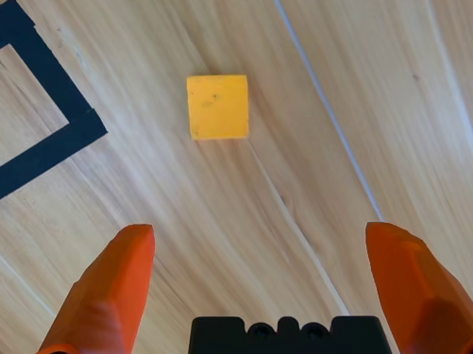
### Is the yellow cube at (218,106) more than 28 millimetres in width? Write 1 for yes and 0 for no.
1

